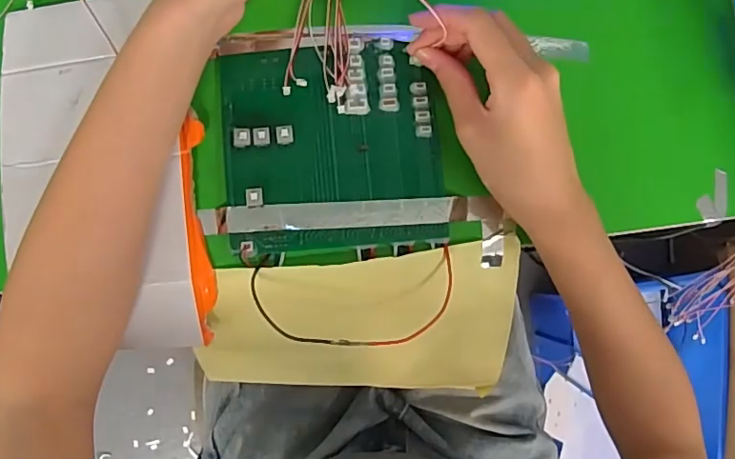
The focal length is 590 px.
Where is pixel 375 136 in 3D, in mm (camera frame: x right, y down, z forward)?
(5, -51, 321)

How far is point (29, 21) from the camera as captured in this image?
29.8cm

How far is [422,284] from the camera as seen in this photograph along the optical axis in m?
0.33

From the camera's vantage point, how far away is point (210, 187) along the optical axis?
1.016 ft

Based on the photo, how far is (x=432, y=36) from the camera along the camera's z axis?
30.9 centimetres

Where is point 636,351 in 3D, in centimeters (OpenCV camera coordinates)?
(15.8, 7.2, 31.4)

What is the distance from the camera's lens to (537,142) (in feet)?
0.93

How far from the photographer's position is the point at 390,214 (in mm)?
318

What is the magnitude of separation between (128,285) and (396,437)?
0.27m

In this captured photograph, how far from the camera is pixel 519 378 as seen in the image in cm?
46.2

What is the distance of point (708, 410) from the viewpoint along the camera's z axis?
1.00 meters

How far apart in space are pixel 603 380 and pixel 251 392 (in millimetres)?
279

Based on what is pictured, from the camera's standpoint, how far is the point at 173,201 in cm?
30.2

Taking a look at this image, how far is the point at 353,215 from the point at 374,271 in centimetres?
3.3

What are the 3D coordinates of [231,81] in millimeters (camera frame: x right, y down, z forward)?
(-75, -81, 312)
